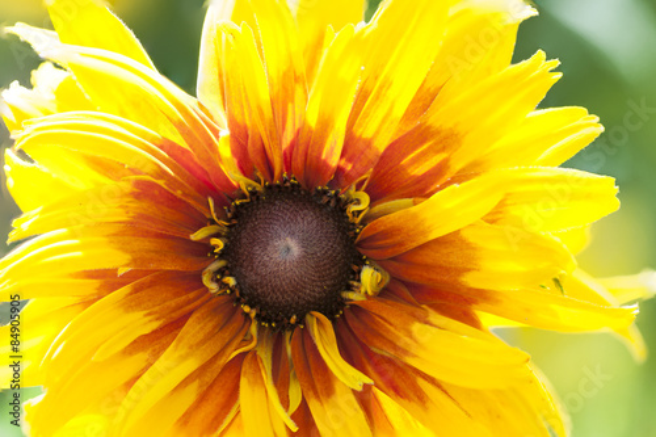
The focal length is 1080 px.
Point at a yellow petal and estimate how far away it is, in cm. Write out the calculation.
Location: (484, 260)
Edge pixels: (379, 263), (571, 257)
Span in pixels = sqrt((571 - 379)**2 + (263 - 257)**2) = 192 px
True span ~ 2.5 cm
Distance from the camera = focal length * true span / span in pixels = 1080 * 2.5 / 192 = 14.1 cm
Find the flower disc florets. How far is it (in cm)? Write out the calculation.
Location: (290, 253)
Edge pixels: (278, 328), (299, 185)
Span in pixels = sqrt((299 - 278)**2 + (328 - 185)**2) = 145 px
True span ~ 2.1 cm
Distance from the camera = focal length * true span / span in pixels = 1080 * 2.1 / 145 = 15.6 cm
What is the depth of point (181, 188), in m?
0.152
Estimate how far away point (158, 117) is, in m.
0.149
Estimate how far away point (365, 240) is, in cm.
15.4
